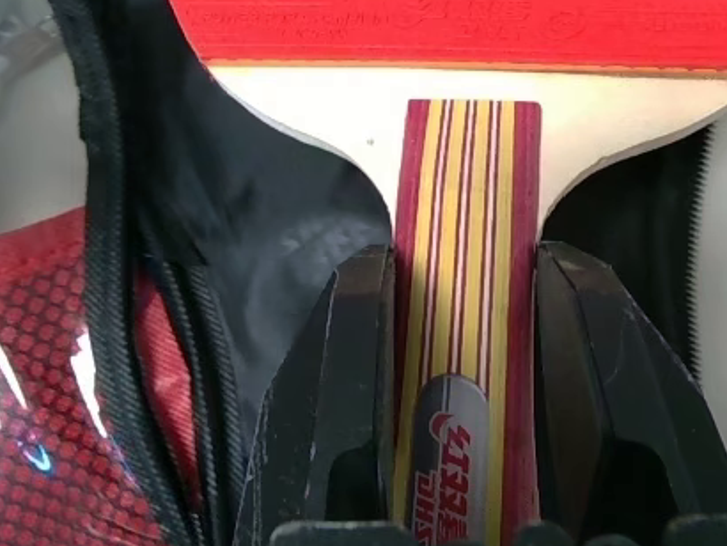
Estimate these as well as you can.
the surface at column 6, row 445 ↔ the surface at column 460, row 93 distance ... 14cm
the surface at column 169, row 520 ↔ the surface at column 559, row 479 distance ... 11cm
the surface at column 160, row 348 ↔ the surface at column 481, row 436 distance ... 10cm
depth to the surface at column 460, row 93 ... 13cm
